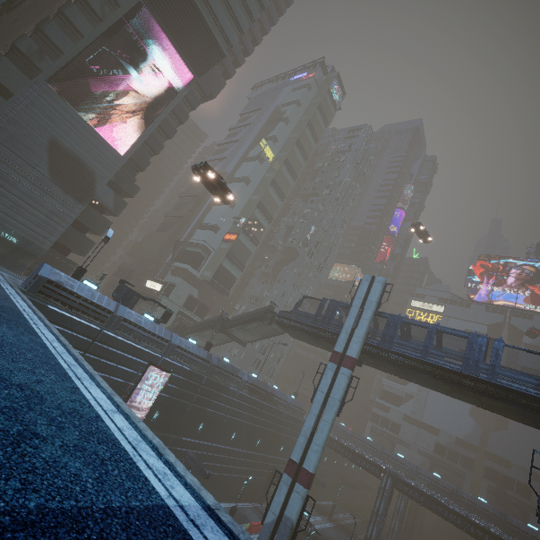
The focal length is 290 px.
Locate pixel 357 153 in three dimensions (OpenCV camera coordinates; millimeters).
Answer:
(23451, -31159, 76413)

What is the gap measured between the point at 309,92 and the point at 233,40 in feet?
119

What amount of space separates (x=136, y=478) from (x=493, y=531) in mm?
47202

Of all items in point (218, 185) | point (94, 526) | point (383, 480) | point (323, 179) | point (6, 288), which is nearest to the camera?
point (94, 526)

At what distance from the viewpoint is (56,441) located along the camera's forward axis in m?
4.00

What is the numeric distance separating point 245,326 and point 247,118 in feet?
201

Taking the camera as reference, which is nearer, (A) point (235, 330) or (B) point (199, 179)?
(B) point (199, 179)

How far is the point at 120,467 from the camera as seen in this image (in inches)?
167

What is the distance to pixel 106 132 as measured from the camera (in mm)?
45930

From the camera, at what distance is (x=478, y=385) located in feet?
65.9

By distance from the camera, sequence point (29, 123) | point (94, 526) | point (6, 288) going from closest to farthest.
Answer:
point (94, 526) < point (6, 288) < point (29, 123)

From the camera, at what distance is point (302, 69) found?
72.2 m

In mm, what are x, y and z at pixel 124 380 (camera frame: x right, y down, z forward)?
(-11888, 8957, 23382)

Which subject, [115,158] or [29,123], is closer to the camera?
[29,123]

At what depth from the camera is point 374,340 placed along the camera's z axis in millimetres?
25256

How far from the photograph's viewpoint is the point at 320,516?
157 feet

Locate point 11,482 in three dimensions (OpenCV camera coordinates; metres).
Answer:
(-2.61, 2.14, 2.90)

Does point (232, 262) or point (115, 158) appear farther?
point (232, 262)

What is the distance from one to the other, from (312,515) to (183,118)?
63151 millimetres

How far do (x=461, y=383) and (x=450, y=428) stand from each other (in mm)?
65729

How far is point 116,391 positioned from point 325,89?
72550 mm

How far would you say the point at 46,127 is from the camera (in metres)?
25.8

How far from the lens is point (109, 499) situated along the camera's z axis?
3.44 meters
